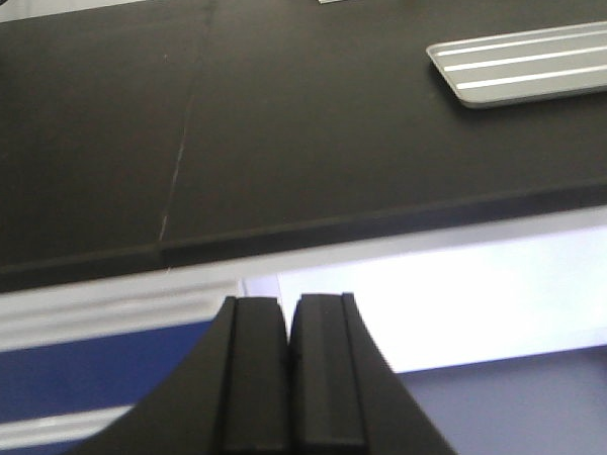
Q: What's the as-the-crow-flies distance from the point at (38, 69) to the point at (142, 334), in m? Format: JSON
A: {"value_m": 0.463}
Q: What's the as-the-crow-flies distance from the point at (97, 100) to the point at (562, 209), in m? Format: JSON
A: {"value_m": 0.493}
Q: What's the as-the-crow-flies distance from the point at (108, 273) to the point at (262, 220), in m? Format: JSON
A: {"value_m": 0.120}
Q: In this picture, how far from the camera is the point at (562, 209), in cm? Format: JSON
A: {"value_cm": 36.3}
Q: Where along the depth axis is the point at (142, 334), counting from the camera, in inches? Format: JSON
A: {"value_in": 17.4}
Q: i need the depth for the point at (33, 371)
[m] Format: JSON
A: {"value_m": 0.464}
